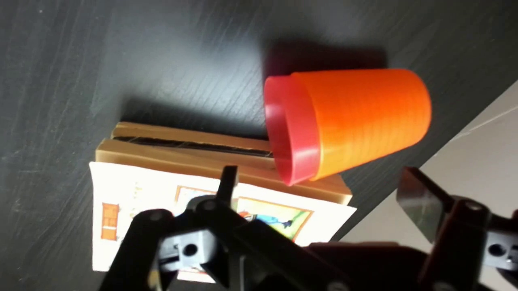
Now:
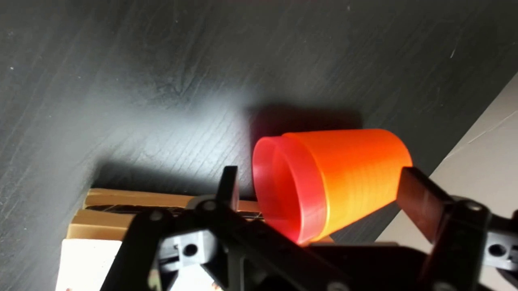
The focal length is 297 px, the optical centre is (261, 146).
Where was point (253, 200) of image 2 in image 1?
[264, 139]
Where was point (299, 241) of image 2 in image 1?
[294, 178]
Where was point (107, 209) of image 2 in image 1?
[131, 140]
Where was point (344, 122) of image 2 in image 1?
[367, 61]
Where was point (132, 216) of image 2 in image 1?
[150, 146]
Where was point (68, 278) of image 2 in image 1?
[102, 193]
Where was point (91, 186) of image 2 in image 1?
[120, 119]
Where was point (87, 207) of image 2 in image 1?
[114, 137]
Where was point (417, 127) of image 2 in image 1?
[458, 67]
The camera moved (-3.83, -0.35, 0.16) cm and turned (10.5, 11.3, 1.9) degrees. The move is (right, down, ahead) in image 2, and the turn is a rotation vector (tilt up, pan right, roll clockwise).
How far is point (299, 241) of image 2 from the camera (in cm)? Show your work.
In image 1: (294, 178)
Lens distortion: small
Without the rotation = (294, 178) rotated by (-10.5, -11.3, -1.9) degrees = (237, 235)
Shift in x = 237 - 299 = -62 px
Pixels from centre = 237 - 261 = -24 px
Depth = (focal length × move right - pixels from centre × move ahead) / shift = (297 × (-3.83) - (-24) × 0.16) / (-62) = (-1137.51 - (-3.84)) / (-62) = -1133.67 / (-62) = 18.3 cm
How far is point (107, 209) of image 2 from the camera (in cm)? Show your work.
In image 1: (131, 140)
Lens distortion: small
Without the rotation = (131, 140) rotated by (-10.5, -11.3, -1.9) degrees = (51, 204)
Shift in x = 51 - 107 = -56 px
Pixels from centre = 51 - 261 = -210 px
Depth = (focal length × move right - pixels from centre × move ahead) / shift = (297 × (-3.83) - (-210) × 0.16) / (-56) = (-1137.51 - (-33.6)) / (-56) = -1103.91 / (-56) = 19.7 cm
